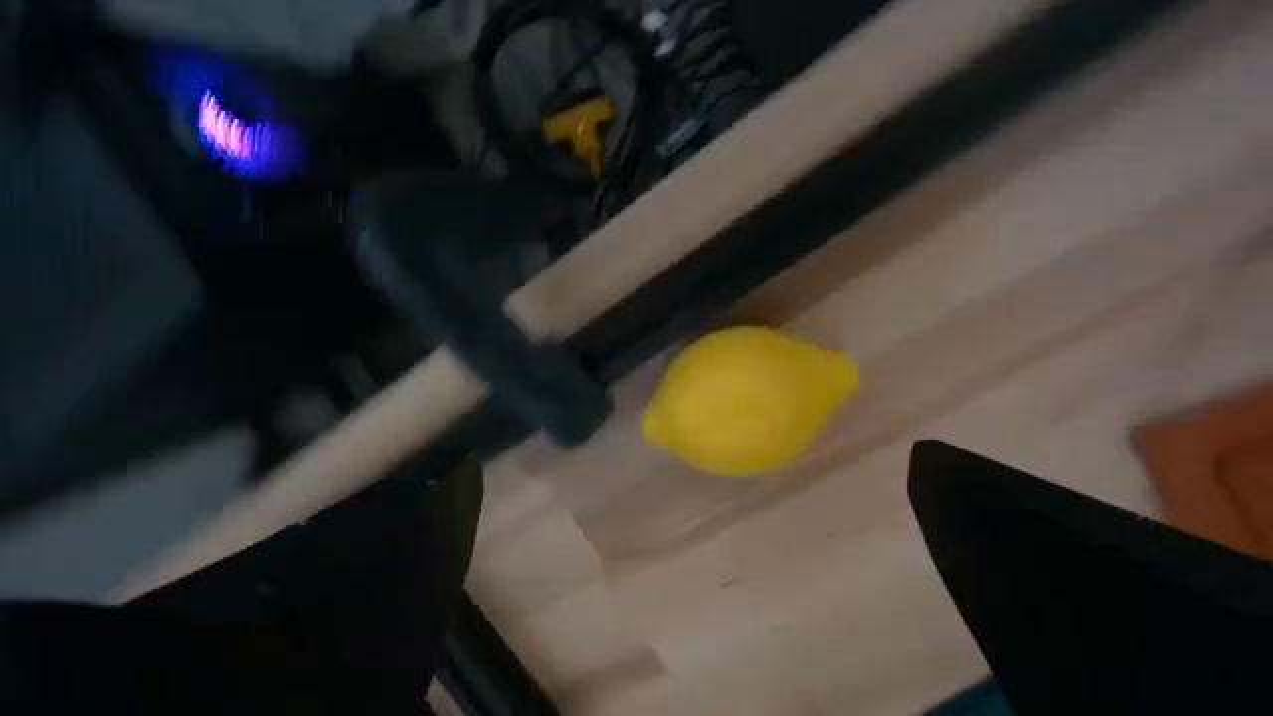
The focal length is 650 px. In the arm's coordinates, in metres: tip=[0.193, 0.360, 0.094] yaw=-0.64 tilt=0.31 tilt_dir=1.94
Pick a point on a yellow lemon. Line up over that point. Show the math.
Yellow lemon: at (750, 398)
Going straight down, the gripper lands at: (746, 390)
Gap right in the picture ~ 0.002 m
Gap up in the picture ~ -0.002 m
Picture right, in the arm's axes = (cos(yaw), sin(yaw)) = (cos(-0.64), sin(-0.64)) = (0.802, -0.597)
Picture up, in the arm's axes = (-sin(yaw), cos(yaw)) = (0.597, 0.802)
Move = gap right * picture right + gap up * picture up = 0.002 * (0.802, -0.597) + (-0.002) * (0.597, 0.802) = (0.000, -0.003) m
Goal = tip + move = (0.193, 0.360) + (0.000, -0.003) = (0.193, 0.357) m
Distance to move = sqrt(0.000**2 + (-0.003)**2) = 0.003 m
Already lined up (within 0.02 m)? 0.003 < 0.02, so yes
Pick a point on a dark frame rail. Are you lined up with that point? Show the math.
Dark frame rail: at (836, 199)
Going straight down, the gripper lands at: (746, 390)
Gap right in the picture ~ 0.021 m
Gap up in the picture ~ 0.051 m
Picture right, in the arm's axes = (cos(yaw), sin(yaw)) = (cos(-0.64), sin(-0.64)) = (0.802, -0.597)
Picture up, in the arm's axes = (-sin(yaw), cos(yaw)) = (0.597, 0.802)
Move = gap right * picture right + gap up * picture up = 0.021 * (0.802, -0.597) + 0.051 * (0.597, 0.802) = (0.047, 0.028) m
Goal = tip + move = (0.193, 0.360) + (0.047, 0.028) = (0.240, 0.388) m
Distance to move = sqrt(0.047**2 + 0.028**2) = 0.055 m
Lined up (within 0.02 m)? 0.055 >= 0.02, so no
